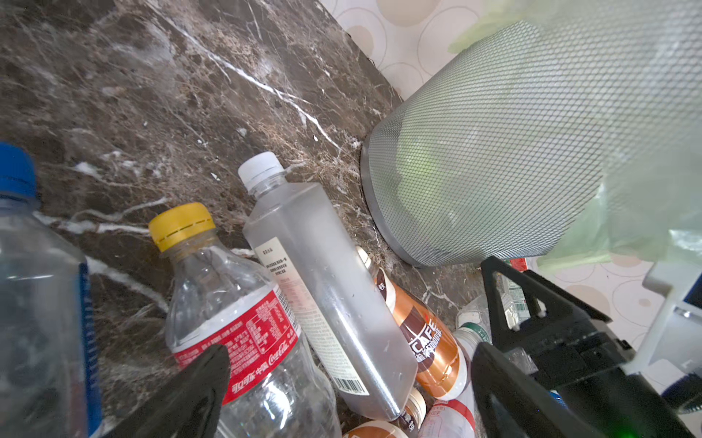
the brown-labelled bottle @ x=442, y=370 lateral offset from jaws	Right: 90 mm.
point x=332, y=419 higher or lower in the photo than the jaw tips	Lower.
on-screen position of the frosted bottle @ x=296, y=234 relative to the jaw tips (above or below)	Above.
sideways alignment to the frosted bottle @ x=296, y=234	Left: 32 mm.
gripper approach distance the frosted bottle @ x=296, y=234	80 mm.
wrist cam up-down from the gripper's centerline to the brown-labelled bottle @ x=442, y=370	Down: 132 mm.
